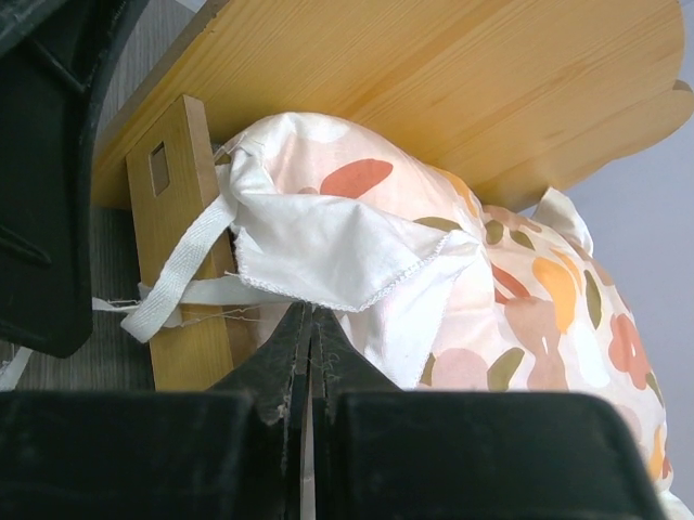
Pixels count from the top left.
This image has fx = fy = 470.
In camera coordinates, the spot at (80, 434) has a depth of 0.031m.
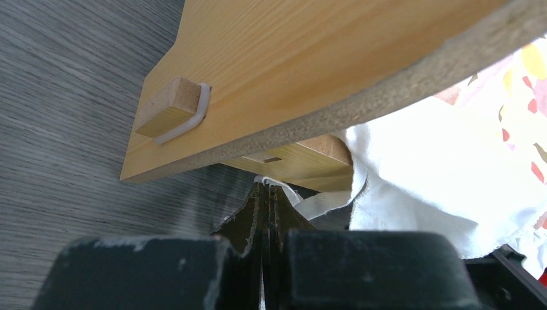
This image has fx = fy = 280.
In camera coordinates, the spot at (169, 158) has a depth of 0.095m.
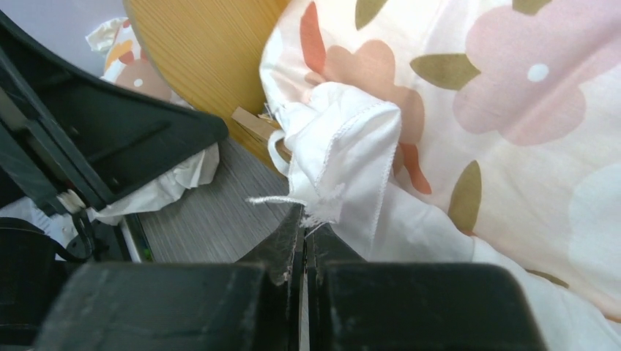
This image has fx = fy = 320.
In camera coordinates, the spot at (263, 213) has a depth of 0.297m.
